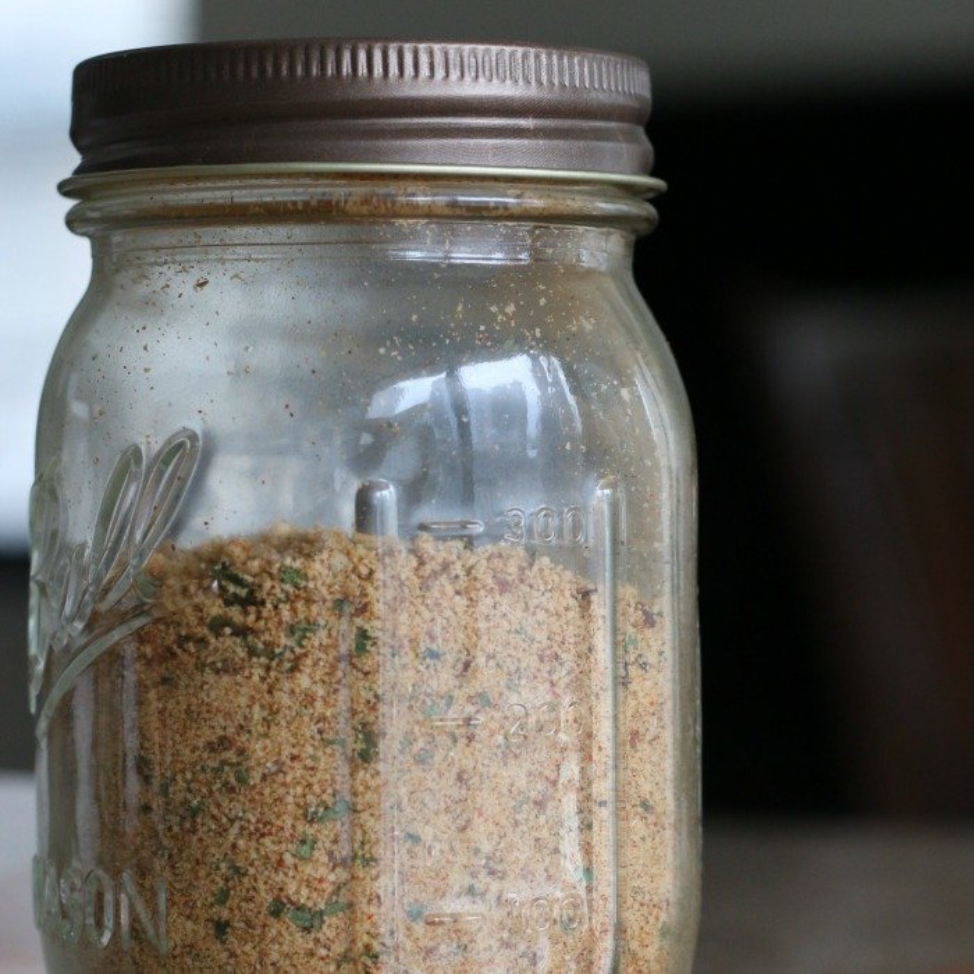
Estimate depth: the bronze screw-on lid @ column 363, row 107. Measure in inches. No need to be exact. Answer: 12 inches
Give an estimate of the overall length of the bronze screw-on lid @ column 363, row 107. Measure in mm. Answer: 70 millimeters
